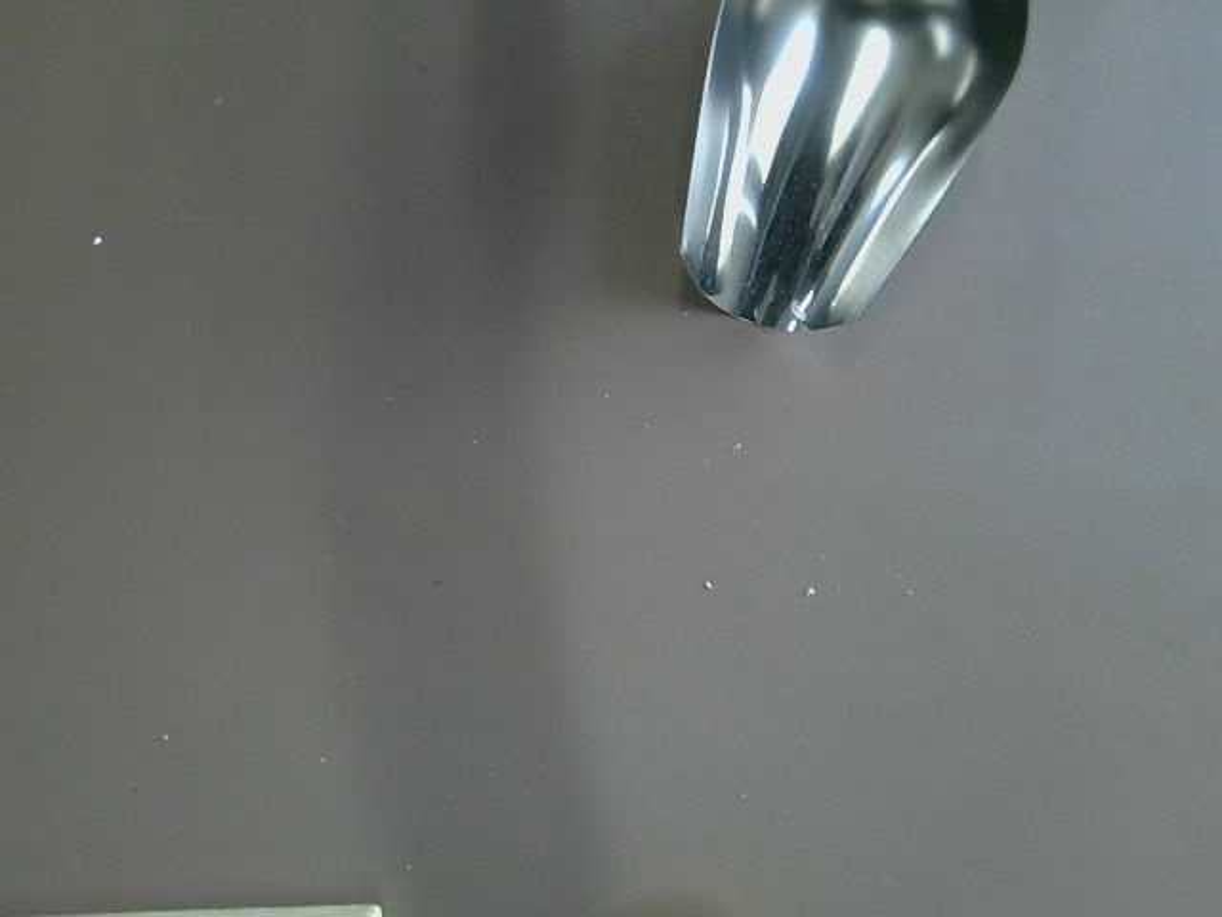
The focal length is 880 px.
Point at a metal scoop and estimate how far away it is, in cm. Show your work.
Location: (841, 155)
Opposite edges: (695, 132), (955, 174)
Size in the image = sqrt((955 - 695)^2 + (174 - 132)^2) = 263 px
Actual size: about 8.9 cm
Depth = focal length * actual size / size in the image = 880 * 8.9 / 263 = 29.8 cm
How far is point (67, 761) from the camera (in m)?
0.366
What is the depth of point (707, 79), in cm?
29.2
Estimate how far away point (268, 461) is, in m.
0.347
